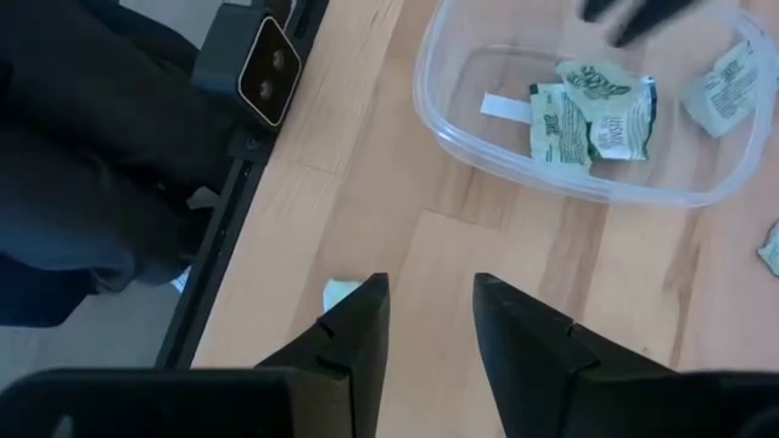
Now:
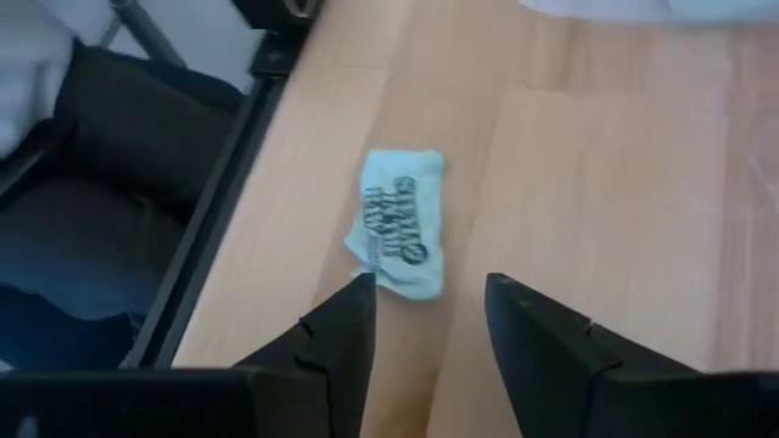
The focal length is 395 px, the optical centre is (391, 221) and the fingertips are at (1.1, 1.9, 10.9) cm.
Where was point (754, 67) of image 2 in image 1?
[571, 225]
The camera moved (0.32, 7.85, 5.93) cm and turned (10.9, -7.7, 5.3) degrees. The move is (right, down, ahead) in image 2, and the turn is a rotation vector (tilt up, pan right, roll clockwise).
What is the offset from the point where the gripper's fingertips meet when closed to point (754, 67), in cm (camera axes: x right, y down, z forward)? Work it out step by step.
Same point in image 1: (571, 225)
Lens distortion: small
With the camera's turn undone = (571, 225) rotated by (-10.9, 7.7, -5.3) degrees = (647, 283)
Shift in y = 283 - 67 = 216 px
Pixels from centre = 283 - 221 = 62 px
Depth = (focal length * move down - pixels from centre * move ahead) / shift = (395 * 7.85 - 62 * 5.93) / 216 = (3100.75 - 367.66) / 216 = 2733.09 / 216 = 12.7 cm
Right of the camera ~ 11.8 cm
Down from the camera ~ -5.0 cm
From the fingertips = (right, down, depth) - fingertips = (11.8, -5.0, 12.7) - (1.1, 1.9, 10.9) = (10.7, -6.9, 1.8) cm
Would the fingertips close on that exact spot? no
